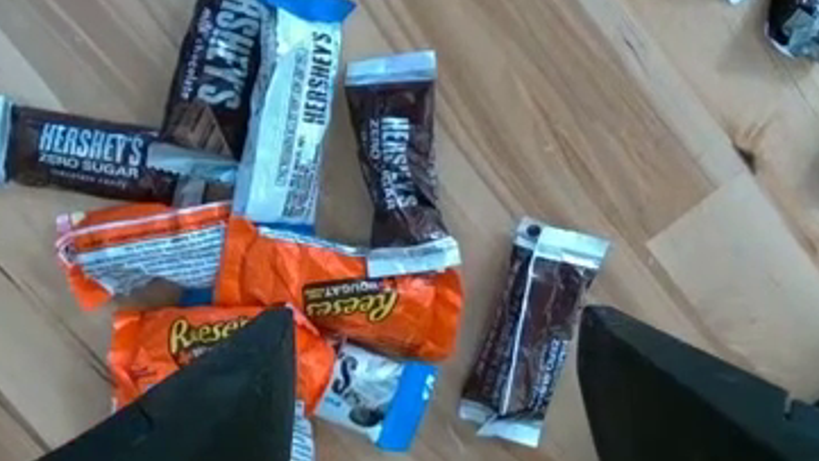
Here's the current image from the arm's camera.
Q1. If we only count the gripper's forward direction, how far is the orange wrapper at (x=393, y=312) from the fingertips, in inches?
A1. 5in

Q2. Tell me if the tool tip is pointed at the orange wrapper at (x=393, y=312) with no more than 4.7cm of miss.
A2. no

